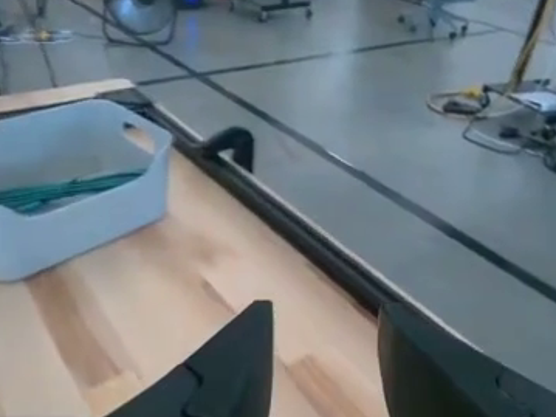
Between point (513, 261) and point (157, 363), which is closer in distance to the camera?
point (157, 363)

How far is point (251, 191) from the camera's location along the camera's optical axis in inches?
21.69

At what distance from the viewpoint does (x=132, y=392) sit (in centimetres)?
33.6

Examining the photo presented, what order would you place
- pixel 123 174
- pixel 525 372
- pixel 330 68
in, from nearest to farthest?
pixel 123 174, pixel 525 372, pixel 330 68

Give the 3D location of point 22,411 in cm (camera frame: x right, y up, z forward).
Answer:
(-16.4, -13.0, 31.6)

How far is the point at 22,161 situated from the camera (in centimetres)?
50.0

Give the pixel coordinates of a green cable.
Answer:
(62, 189)

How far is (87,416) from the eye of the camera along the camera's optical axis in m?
0.318

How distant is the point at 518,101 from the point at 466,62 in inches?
40.71

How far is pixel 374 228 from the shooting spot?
211.6 centimetres

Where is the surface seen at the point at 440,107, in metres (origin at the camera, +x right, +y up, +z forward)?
(1.053, 0.649, 3.330)

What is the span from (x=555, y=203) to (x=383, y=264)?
3.442ft

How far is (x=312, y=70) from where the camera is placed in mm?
3759

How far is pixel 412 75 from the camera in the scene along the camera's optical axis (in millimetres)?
3830

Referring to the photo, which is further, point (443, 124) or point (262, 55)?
point (262, 55)

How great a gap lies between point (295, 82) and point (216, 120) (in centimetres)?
85.5

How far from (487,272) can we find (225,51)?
9.024ft

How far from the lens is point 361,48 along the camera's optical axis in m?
4.297
